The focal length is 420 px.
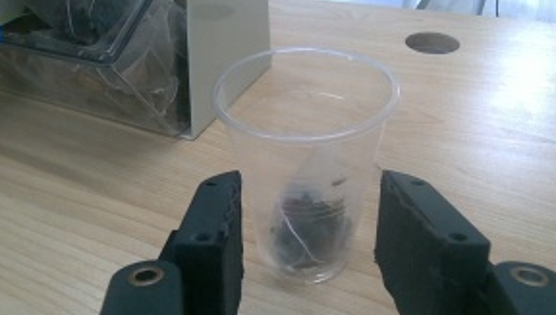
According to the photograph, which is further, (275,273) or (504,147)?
(504,147)

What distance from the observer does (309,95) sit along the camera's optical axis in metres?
0.20

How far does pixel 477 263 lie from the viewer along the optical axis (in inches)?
2.84

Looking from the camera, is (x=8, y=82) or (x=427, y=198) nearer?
(x=427, y=198)

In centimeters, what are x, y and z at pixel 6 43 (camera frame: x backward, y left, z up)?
(-25.1, 16.1, 6.8)

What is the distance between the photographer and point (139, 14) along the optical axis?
0.23 metres

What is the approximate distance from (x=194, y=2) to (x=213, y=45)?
0.04m

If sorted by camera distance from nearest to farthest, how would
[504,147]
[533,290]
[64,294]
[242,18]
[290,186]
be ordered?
[533,290]
[290,186]
[64,294]
[504,147]
[242,18]

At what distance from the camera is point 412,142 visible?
285 mm

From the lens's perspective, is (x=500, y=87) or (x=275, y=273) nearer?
(x=275, y=273)

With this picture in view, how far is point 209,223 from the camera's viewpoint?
8.0 centimetres

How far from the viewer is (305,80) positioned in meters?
0.19

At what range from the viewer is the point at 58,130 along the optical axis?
31.5 cm

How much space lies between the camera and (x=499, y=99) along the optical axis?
32.1 cm

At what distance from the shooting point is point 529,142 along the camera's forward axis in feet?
0.91

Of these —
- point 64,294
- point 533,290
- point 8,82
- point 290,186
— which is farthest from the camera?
point 8,82

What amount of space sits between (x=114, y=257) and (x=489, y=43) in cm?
37.3

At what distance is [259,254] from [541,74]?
0.29 m

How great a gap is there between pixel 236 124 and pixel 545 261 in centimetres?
16.9

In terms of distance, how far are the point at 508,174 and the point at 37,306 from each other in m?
0.27

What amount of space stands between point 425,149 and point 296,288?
137 millimetres

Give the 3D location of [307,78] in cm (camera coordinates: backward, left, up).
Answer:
(-19.2, -1.3, 3.6)

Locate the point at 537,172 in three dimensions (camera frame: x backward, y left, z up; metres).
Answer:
(-0.255, -0.158, -0.010)
